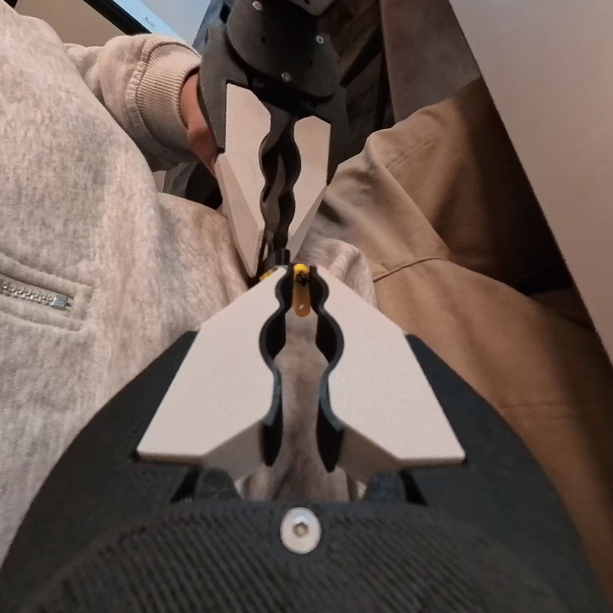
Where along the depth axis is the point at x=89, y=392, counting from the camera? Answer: Depth: 0.128 m.
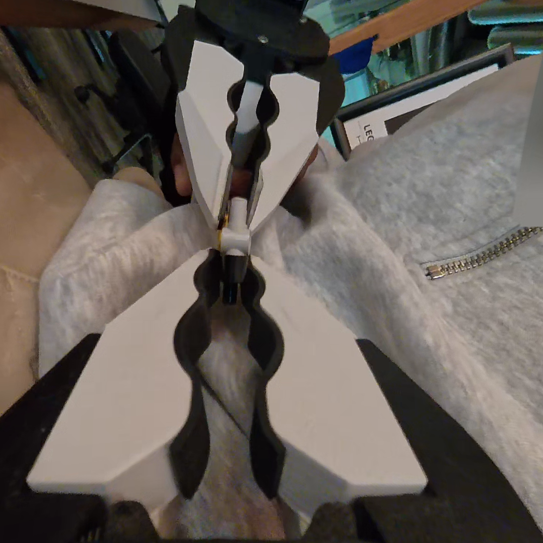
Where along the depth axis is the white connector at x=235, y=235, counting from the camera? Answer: Depth: 0.132 m.
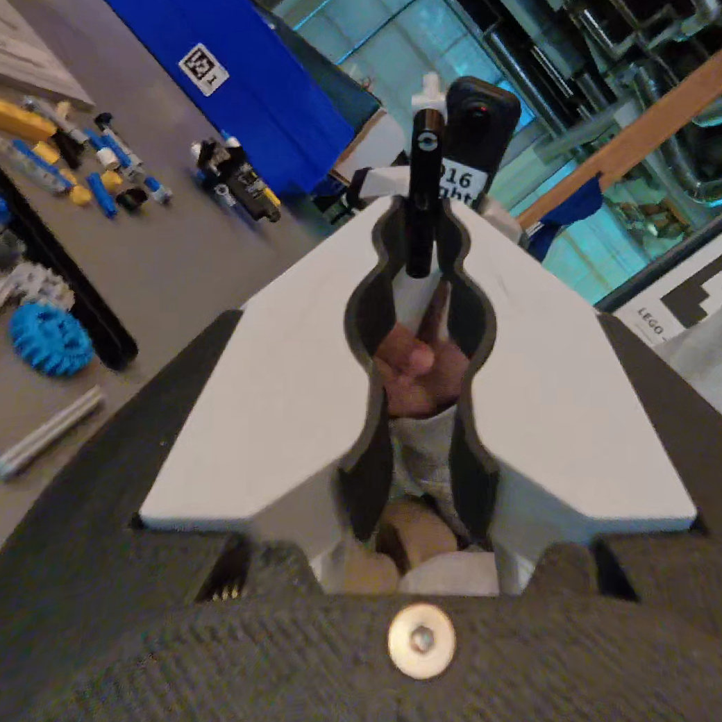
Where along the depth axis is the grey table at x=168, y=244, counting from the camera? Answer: Depth: 0.274 m.
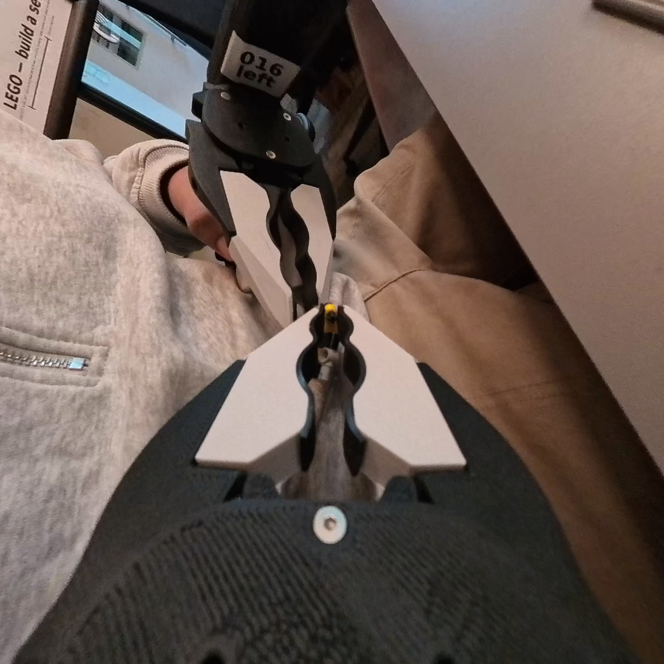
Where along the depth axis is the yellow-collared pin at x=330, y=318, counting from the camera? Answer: Depth: 0.141 m.
